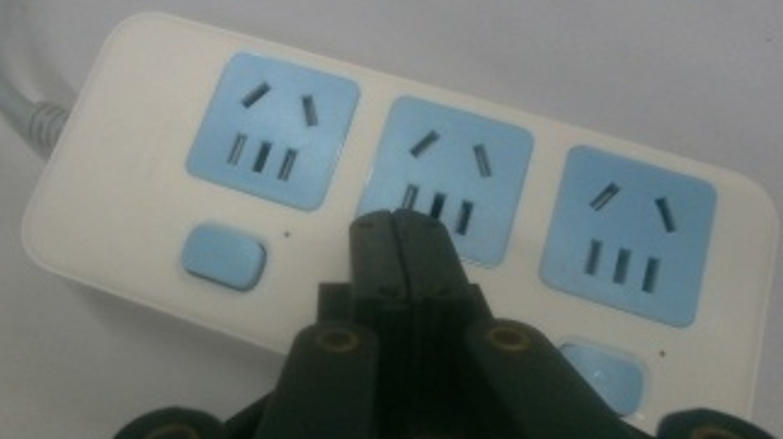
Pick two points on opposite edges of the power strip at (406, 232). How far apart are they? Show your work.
Actual size: about 16.4 cm
Opposite edges: (62, 138), (761, 330)
Size in pixels = sqrt((761 - 62)^2 + (330 - 138)^2) = 725 px
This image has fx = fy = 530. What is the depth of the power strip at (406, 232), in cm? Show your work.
Distance = focal length * actual size / size in pixels = 530 * 16.4 / 725 = 12.0 cm
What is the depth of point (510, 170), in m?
0.120
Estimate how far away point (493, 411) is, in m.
0.061
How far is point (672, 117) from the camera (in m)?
0.153
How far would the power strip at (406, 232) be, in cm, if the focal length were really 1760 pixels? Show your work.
Distance = focal length * actual size / size in pixels = 1760 * 16.4 / 725 = 39.8 cm
